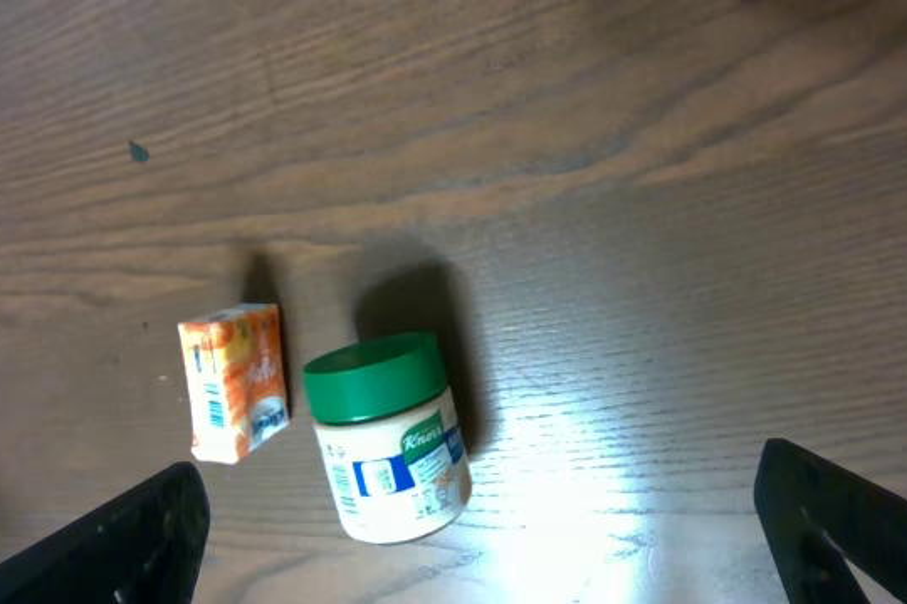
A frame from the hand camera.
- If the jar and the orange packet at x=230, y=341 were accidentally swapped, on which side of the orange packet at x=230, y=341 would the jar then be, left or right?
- left
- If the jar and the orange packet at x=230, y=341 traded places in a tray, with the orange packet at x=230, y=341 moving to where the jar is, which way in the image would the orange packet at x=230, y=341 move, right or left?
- right
